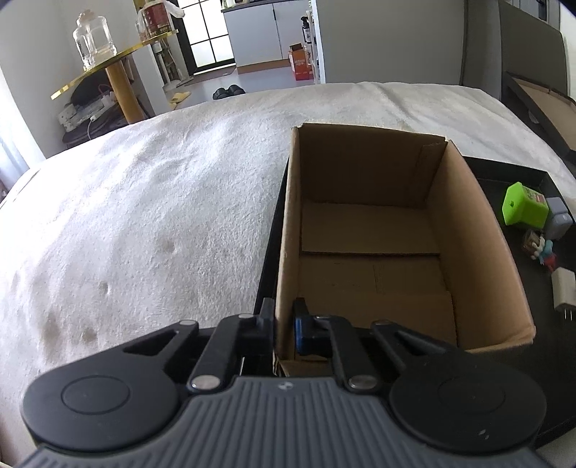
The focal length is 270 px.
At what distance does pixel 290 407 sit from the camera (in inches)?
1.99

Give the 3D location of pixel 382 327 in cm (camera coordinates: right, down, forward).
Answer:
(3.6, 3.2, 9.0)

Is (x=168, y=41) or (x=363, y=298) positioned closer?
(x=363, y=298)

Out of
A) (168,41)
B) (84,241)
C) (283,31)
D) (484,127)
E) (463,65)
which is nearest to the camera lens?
(84,241)

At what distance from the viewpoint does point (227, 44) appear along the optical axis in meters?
2.297

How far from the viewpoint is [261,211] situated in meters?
0.297

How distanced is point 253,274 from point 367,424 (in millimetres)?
202

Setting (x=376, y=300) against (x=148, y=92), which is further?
(x=148, y=92)

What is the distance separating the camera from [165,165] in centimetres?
42.9

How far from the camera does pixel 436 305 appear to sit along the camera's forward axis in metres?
0.187

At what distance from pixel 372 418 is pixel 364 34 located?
1541mm

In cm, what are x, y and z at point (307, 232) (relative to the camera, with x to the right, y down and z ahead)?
(2.2, -0.6, 24.1)

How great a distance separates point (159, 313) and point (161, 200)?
7.12 inches

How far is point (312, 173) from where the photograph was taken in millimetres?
232

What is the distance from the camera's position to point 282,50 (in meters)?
2.028

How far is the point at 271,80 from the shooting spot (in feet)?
6.309

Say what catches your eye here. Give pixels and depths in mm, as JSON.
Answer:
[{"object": "cardboard box", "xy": [370, 252], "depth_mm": 224}]

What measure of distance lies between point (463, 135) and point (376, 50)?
1131mm
